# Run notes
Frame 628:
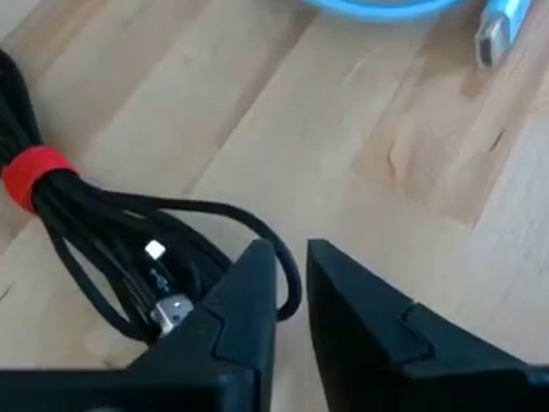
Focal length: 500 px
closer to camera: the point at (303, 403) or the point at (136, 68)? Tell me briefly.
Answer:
Going with the point at (303, 403).
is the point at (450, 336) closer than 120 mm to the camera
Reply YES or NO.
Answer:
YES.
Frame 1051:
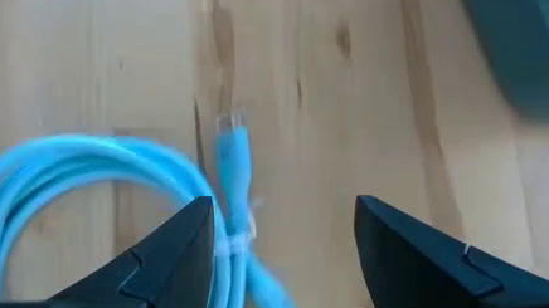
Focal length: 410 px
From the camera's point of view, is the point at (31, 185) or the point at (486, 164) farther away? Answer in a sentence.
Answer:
My answer is the point at (486, 164).
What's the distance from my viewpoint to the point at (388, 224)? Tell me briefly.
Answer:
About 87 mm.
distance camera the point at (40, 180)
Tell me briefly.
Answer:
Roughly 189 mm.
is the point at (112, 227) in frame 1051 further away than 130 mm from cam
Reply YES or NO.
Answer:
YES.
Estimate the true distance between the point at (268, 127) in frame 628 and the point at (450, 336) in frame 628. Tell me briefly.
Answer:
About 124 mm apart.
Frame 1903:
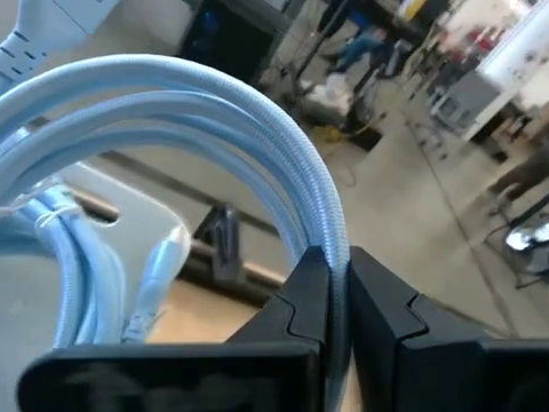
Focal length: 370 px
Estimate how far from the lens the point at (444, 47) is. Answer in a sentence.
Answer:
Its depth is about 4499 mm.
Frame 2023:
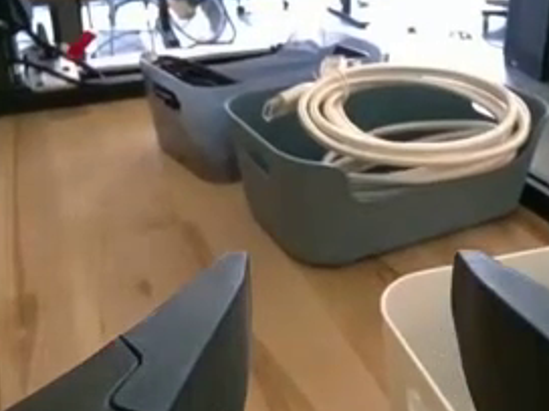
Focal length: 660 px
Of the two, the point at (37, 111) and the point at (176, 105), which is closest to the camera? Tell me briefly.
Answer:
The point at (176, 105), it seems.
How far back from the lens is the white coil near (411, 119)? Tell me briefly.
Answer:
490 mm from the camera.
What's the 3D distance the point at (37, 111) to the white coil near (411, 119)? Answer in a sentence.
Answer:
They're about 413 mm apart.
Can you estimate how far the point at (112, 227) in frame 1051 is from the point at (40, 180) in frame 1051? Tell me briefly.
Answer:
Best guess: 41 mm.
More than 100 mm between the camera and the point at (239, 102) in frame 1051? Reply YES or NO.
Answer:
YES.
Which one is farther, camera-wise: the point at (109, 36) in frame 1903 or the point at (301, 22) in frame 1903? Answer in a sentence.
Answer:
The point at (301, 22) in frame 1903 is farther.
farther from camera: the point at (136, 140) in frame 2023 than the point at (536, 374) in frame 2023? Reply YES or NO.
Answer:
YES.
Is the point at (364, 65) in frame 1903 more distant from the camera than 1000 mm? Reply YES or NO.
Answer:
YES.
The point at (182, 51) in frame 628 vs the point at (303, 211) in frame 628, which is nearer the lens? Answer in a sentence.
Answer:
The point at (303, 211) in frame 628 is nearer the lens.
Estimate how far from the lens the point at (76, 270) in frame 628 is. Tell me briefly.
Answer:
About 153 mm.
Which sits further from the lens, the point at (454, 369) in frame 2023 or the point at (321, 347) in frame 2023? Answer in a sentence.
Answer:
The point at (321, 347) in frame 2023 is farther.
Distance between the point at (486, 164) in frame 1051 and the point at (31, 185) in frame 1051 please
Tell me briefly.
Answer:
Somewhere around 235 mm.
